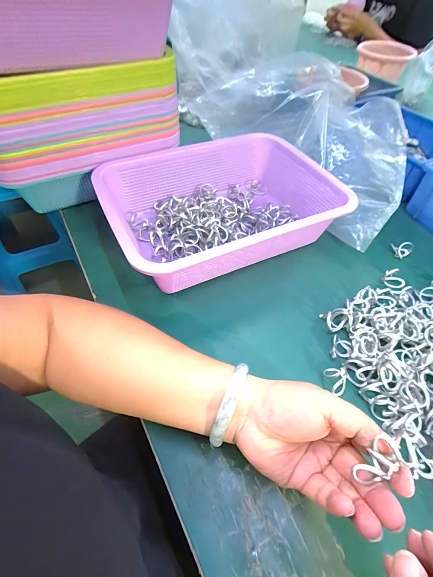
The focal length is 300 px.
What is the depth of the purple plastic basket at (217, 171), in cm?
41.5
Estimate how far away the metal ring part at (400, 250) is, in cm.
42.9
